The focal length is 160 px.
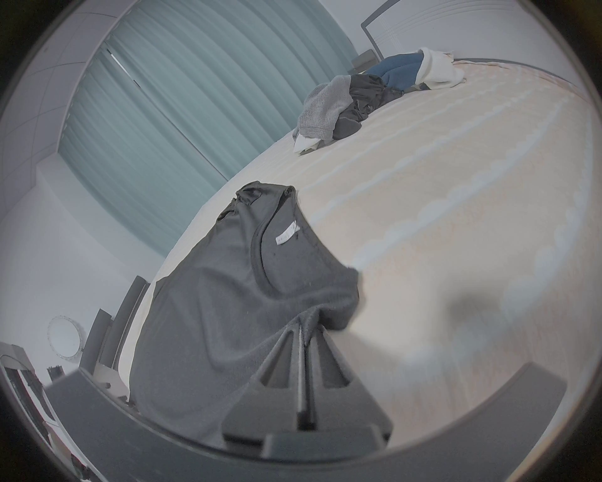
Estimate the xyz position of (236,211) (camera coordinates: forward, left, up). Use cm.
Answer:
(33.8, 14.0, 6.5)

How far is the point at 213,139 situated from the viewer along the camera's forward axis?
124.4 centimetres

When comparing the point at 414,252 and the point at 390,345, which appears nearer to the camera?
the point at 390,345

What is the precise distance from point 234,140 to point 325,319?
1.657m

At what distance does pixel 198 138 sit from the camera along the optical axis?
1.209m

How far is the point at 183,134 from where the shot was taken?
45.41 inches

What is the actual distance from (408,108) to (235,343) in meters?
0.454

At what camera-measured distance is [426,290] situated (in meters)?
0.073

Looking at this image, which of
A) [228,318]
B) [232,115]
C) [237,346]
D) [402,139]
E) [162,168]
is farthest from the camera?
[162,168]

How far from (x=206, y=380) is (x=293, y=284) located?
12.8cm

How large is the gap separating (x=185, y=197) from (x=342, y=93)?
190.7 cm

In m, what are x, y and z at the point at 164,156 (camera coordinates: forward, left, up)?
(1.236, 1.395, 0.863)

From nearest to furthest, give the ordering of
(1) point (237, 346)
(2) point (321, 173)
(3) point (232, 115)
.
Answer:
(1) point (237, 346) → (2) point (321, 173) → (3) point (232, 115)

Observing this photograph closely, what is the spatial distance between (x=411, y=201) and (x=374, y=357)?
4.47 inches

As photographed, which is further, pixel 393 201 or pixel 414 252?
pixel 393 201

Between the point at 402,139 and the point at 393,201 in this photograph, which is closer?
the point at 393,201

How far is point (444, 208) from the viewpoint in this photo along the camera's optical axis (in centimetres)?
9.2

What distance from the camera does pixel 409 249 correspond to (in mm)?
94

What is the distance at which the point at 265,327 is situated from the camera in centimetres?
11.7

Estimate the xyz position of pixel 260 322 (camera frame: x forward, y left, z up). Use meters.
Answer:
(0.122, 0.033, -0.066)

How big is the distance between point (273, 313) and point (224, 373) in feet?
0.242

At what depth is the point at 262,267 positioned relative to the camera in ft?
0.543

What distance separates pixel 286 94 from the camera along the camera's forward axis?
109.5 cm
